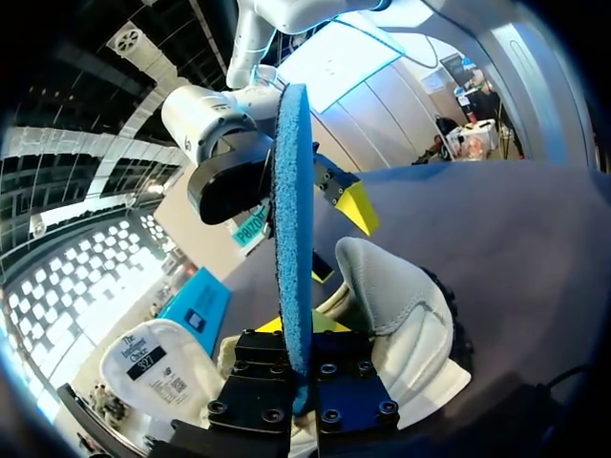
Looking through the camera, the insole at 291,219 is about 5 centimeters away.
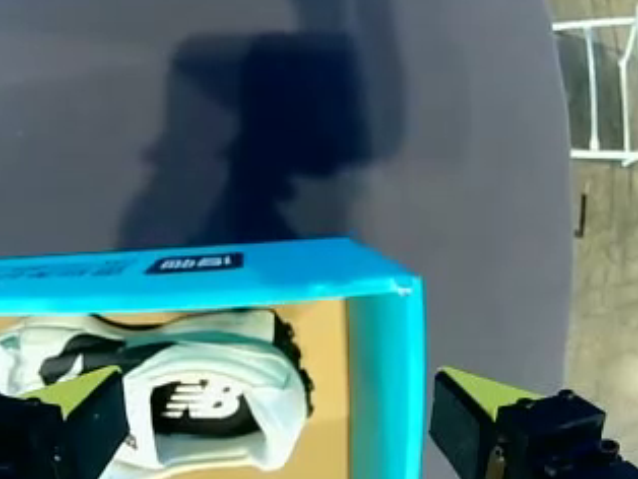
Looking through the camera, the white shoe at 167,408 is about 28 centimeters away.
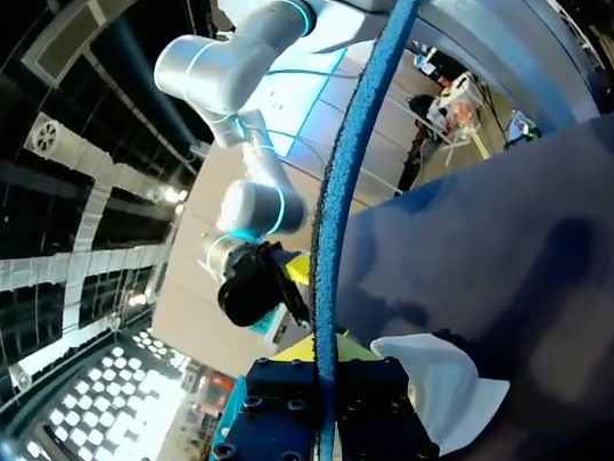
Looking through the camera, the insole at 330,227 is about 7 centimeters away.
